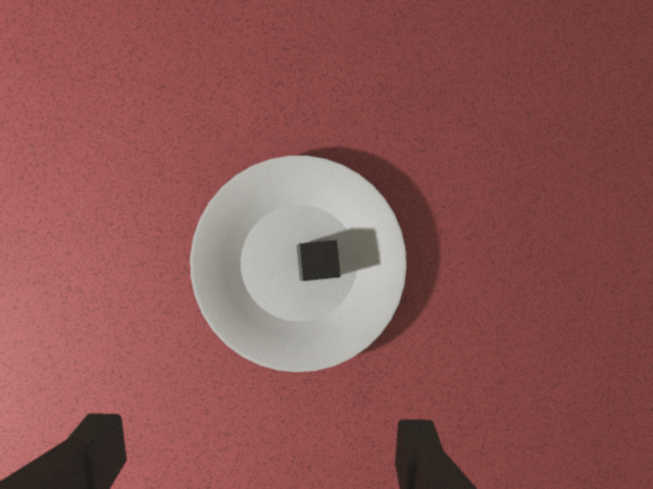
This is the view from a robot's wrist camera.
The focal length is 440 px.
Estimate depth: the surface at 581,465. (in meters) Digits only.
0.421
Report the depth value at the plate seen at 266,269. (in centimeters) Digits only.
38.4
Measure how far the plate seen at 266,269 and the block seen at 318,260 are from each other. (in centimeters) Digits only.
5.3
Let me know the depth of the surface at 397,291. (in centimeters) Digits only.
38.2
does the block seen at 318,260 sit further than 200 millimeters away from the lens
Yep.
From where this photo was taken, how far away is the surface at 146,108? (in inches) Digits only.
15.0
